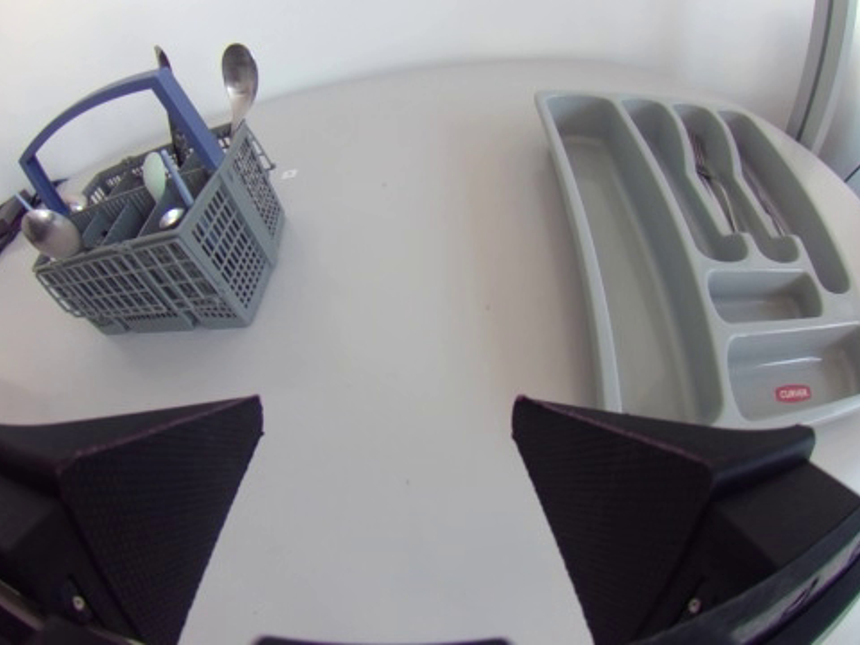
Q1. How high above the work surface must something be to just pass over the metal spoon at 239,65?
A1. 179mm

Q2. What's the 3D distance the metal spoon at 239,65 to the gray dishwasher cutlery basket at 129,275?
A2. 198mm

